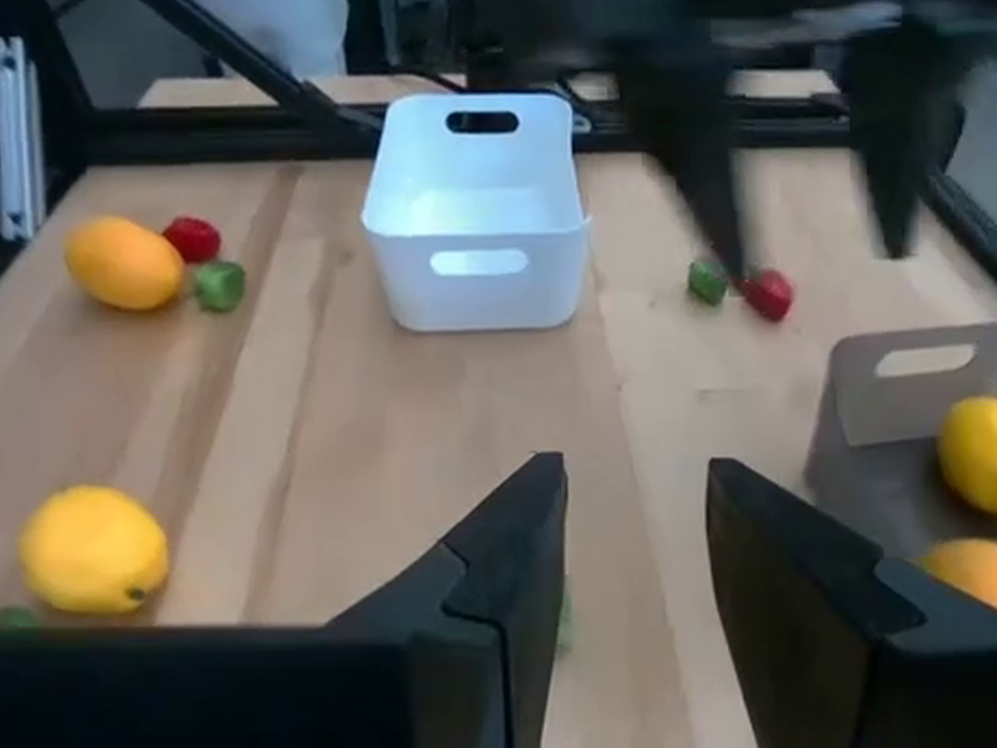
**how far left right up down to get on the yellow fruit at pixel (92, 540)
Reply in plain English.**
Adjust 22 centimeters to the left and 12 centimeters down.

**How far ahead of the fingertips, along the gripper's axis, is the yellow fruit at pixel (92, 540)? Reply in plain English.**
The yellow fruit at pixel (92, 540): 15 centimeters.

